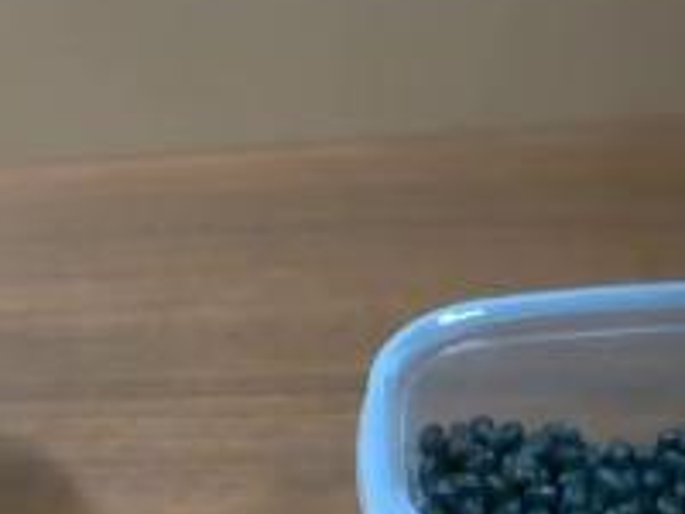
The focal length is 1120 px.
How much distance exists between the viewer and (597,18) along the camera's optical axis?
1.969ft

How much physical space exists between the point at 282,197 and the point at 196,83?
9.2 centimetres

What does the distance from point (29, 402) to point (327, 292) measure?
0.450ft

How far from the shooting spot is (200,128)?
633mm

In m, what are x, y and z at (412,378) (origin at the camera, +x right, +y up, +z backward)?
(0.019, -0.034, -0.325)

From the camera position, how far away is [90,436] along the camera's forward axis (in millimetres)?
419

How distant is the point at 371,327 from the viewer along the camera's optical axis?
0.468 meters

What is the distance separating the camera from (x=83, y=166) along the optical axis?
0.636m

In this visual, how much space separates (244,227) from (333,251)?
0.053m

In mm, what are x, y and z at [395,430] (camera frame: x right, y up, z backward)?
(13, -46, -303)

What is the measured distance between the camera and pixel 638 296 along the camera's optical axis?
339mm

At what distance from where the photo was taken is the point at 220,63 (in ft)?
2.007

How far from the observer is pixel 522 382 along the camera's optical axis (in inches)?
13.49

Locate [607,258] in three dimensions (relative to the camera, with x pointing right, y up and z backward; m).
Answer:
(0.115, 0.000, -0.503)

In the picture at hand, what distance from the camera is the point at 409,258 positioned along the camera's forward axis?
516 mm

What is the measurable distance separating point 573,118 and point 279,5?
17.6cm

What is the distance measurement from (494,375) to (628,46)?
32.4cm

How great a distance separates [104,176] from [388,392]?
35.3 centimetres
